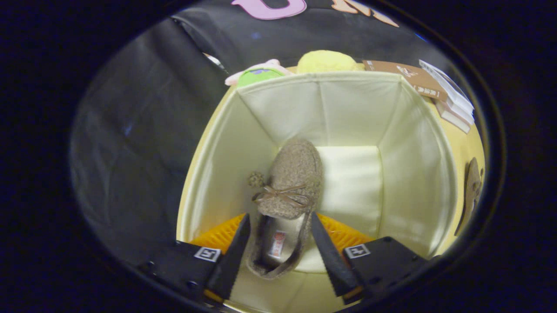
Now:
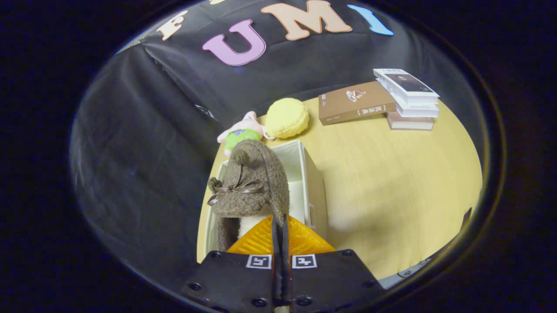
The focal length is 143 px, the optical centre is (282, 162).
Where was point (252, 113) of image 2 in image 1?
[275, 60]
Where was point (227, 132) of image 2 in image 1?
[241, 73]
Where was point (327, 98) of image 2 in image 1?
[375, 65]
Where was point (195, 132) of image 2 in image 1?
[197, 78]
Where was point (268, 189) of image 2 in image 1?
moved
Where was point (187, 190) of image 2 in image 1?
[172, 148]
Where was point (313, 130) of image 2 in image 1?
hidden
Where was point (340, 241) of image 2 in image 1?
hidden
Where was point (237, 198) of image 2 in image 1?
moved
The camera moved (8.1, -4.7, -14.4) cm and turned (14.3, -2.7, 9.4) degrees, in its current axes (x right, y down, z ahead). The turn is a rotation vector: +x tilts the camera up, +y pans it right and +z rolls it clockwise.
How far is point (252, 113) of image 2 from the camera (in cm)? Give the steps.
Match in image 1: (275, 60)
Lens distortion: too large to triangulate
Depth by eye ≈ 65.4 cm
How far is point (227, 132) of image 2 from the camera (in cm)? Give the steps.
Match in image 1: (241, 73)
Lens distortion: too large to triangulate
Depth by eye ≈ 53.7 cm
